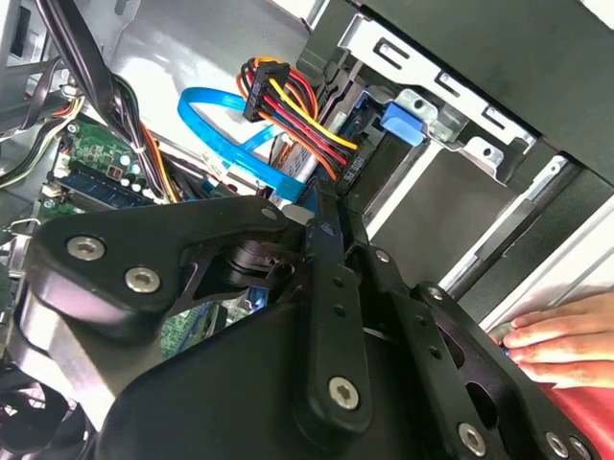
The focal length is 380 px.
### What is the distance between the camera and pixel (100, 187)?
Approximately 29.2 centimetres

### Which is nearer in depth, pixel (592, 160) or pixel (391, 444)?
Pixel (391, 444)

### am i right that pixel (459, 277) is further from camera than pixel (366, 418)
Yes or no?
Yes

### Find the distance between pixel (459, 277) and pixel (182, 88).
Approximately 24.1 centimetres

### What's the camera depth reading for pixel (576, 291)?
Approximately 39.6 centimetres

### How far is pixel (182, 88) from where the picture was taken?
Approximately 29.2 centimetres

